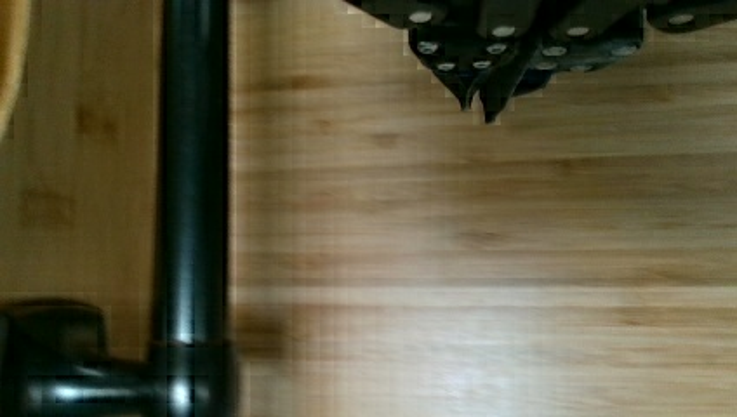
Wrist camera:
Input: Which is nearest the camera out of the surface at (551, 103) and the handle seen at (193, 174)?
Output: the handle seen at (193, 174)
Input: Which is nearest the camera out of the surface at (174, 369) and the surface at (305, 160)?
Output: the surface at (174, 369)
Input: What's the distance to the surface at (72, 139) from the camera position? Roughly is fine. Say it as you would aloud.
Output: nineteen centimetres
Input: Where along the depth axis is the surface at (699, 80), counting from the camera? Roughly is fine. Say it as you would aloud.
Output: twenty-one centimetres
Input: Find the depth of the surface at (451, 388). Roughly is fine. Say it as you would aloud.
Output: twenty-one centimetres
